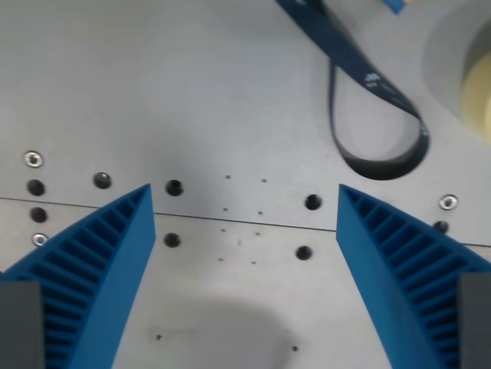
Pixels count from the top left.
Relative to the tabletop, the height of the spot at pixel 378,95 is 16 millimetres.
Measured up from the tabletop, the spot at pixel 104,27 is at 0 millimetres.
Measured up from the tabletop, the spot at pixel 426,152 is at 17 millimetres.
